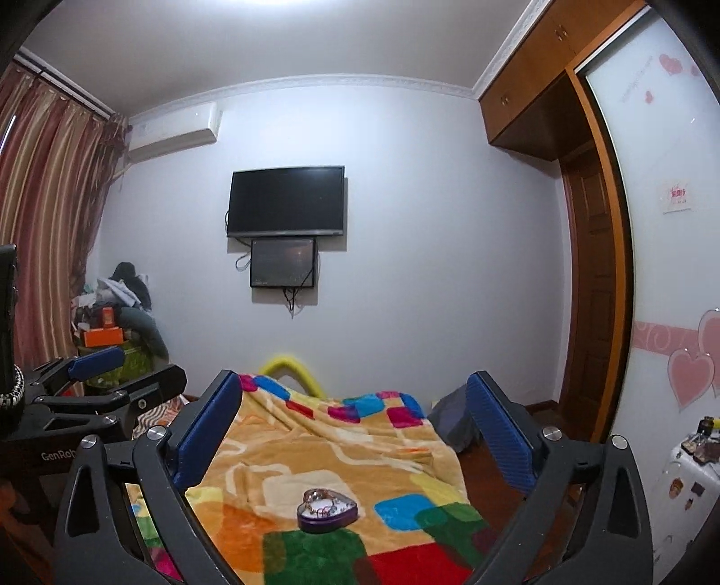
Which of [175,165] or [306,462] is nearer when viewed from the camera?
[306,462]

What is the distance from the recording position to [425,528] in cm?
32.3

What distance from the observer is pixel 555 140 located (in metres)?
1.32

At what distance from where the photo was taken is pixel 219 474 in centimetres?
44.4

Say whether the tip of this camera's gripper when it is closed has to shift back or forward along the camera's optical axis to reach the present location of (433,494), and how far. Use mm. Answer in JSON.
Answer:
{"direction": "forward", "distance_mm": 291}

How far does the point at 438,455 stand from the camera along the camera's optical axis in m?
0.64

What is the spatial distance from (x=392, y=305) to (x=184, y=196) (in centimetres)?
162.3

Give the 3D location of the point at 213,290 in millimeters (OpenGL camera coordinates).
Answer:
(-886, 43, -1650)

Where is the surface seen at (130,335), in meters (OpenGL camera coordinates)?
(-1.422, -0.248, -1.370)

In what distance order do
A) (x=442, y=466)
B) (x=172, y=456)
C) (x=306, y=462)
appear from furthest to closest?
(x=442, y=466)
(x=306, y=462)
(x=172, y=456)

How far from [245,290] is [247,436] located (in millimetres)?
1138

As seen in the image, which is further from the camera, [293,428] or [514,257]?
[514,257]

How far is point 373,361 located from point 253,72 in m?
2.25

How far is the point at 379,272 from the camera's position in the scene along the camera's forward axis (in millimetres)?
1665

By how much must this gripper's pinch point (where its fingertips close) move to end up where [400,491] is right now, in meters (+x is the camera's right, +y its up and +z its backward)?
(0.096, -0.338, -0.306)

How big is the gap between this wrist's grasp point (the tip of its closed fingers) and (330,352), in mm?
1579

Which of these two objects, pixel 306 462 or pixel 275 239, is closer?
pixel 306 462

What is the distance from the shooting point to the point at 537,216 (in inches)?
66.01

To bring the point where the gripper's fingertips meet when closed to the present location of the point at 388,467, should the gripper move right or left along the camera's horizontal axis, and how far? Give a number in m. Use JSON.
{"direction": "right", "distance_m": 0.084}

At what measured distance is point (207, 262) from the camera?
1645 mm

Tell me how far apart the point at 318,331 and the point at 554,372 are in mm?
1862

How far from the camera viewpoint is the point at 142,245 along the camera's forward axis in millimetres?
1625

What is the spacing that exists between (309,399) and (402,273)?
0.96 m

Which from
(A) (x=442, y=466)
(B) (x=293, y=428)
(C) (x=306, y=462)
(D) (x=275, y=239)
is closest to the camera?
(C) (x=306, y=462)

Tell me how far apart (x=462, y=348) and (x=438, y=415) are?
0.46 m

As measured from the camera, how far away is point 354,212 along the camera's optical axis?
5.423 feet

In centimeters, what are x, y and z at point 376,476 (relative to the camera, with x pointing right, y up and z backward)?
(5.4, -37.5, -49.4)
